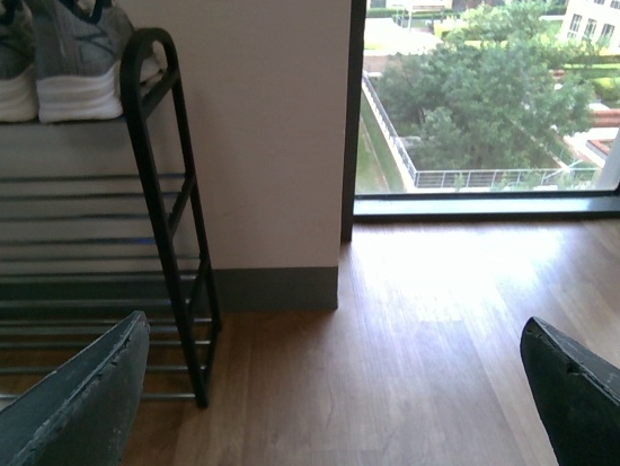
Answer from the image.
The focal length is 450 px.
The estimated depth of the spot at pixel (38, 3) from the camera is 42 centimetres.
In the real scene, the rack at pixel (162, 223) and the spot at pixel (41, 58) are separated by 21 centimetres, point to point.
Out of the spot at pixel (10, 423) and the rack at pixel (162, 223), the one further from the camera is the rack at pixel (162, 223).
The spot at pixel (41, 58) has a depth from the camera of 43 centimetres.
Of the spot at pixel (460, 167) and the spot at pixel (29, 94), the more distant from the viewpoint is the spot at pixel (460, 167).
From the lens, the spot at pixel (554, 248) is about 114 centimetres away.
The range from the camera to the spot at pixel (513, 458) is 69 centimetres.
